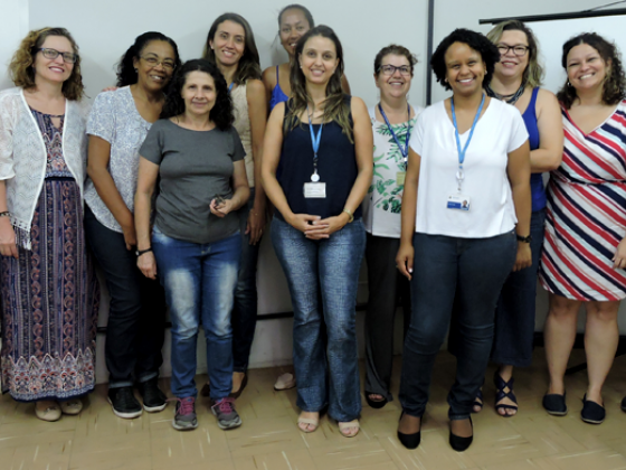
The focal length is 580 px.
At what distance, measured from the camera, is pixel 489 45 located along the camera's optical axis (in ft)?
6.65

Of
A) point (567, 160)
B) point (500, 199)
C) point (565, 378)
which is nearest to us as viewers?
point (500, 199)

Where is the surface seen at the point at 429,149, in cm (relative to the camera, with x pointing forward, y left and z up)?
(208, -42, 31)

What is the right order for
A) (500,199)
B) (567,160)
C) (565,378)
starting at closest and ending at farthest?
(500,199)
(567,160)
(565,378)

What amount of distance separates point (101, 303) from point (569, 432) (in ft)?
7.29

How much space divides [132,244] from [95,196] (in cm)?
25

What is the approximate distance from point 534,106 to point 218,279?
1461mm

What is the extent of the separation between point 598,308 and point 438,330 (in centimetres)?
88

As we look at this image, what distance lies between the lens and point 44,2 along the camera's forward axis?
2653 mm

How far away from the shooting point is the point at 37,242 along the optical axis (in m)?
2.36

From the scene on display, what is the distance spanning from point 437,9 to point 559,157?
135cm

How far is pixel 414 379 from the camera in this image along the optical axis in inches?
88.8

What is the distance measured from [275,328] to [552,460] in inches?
60.4

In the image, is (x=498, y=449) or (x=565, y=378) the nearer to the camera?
(x=498, y=449)

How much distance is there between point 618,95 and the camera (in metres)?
2.36

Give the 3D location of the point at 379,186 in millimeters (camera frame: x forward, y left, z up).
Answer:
(2448, -282, 206)

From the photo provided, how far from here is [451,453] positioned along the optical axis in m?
2.26

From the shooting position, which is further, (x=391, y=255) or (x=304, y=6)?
(x=304, y=6)

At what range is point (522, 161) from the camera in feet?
6.87

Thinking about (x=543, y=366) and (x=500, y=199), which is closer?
(x=500, y=199)

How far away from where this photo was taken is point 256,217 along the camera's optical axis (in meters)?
2.59

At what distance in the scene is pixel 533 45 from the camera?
239 centimetres

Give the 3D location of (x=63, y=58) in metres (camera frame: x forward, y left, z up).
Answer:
(2.35, 1.00, 0.71)
